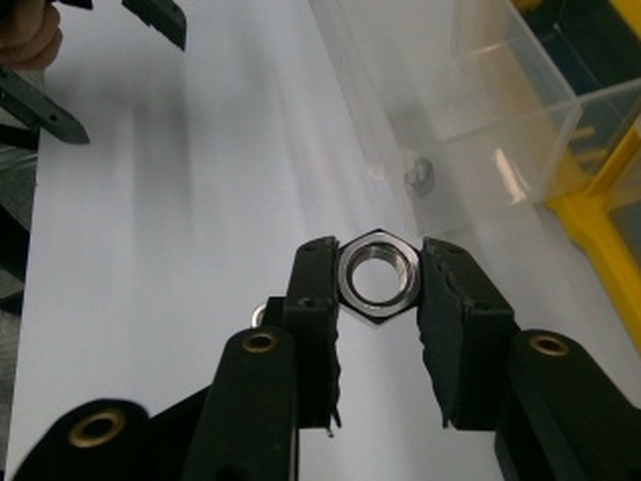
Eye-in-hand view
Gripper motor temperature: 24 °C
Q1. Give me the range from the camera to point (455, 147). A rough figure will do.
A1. 16 centimeters

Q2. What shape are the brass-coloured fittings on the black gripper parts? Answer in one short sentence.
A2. They are round rings.

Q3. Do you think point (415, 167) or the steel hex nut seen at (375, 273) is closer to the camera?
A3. Point (415, 167)

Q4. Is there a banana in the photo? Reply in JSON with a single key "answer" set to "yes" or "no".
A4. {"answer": "no"}

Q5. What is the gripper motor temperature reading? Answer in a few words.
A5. 24 °C

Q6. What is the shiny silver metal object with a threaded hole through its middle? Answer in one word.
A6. Nut

